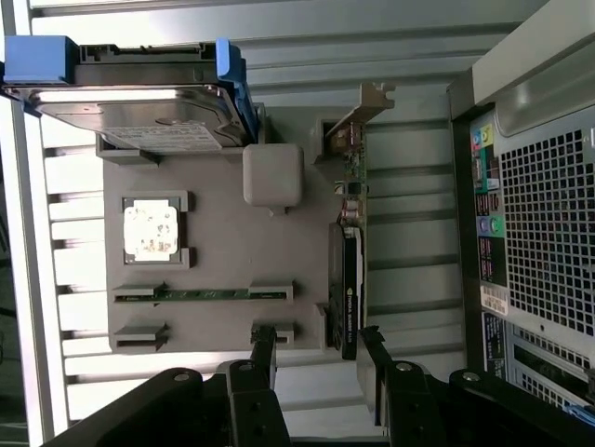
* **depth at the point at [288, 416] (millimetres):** 323
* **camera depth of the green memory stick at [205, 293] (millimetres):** 300
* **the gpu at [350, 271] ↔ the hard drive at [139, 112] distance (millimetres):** 154
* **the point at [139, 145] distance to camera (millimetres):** 264
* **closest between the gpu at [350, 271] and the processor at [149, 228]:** gpu
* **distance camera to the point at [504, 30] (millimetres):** 319
